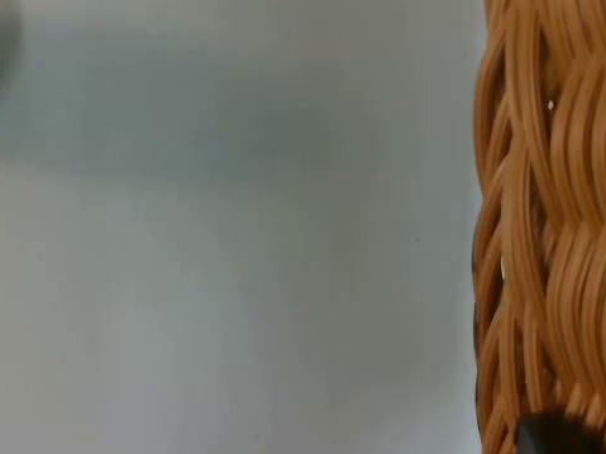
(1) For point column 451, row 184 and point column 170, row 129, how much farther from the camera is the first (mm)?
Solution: 66
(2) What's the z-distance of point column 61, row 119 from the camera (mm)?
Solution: 222
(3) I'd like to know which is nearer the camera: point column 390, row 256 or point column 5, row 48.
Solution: point column 5, row 48
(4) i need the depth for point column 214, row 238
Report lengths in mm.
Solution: 253
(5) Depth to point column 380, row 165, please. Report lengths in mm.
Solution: 287
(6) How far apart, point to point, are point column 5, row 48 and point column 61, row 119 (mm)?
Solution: 23
